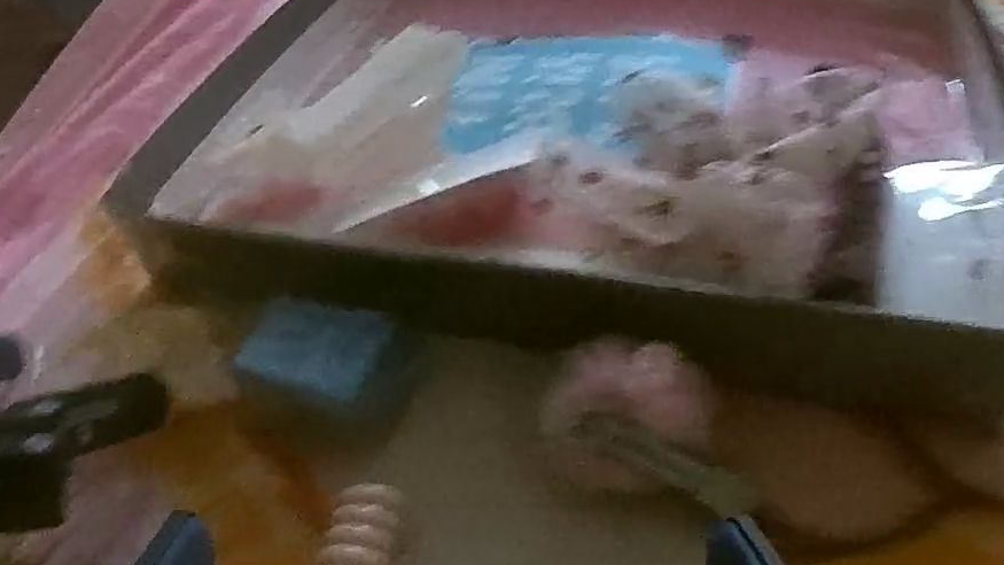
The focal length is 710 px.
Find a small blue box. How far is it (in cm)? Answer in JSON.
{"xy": [329, 363], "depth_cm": 17.6}
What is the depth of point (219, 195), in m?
0.277
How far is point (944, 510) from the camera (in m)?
0.135
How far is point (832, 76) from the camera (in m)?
0.176
